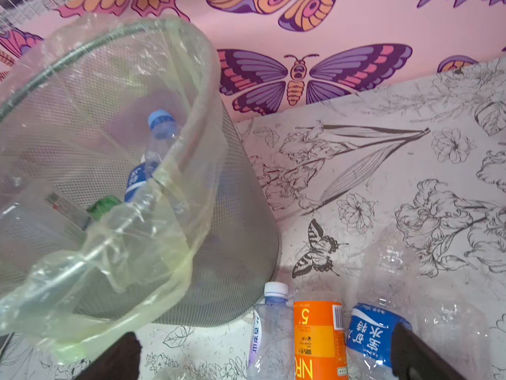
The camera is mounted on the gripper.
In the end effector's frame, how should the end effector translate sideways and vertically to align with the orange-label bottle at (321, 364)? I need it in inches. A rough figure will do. Right by 2 in, down by 7 in
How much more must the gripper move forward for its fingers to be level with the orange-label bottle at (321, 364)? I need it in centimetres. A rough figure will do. 11 cm
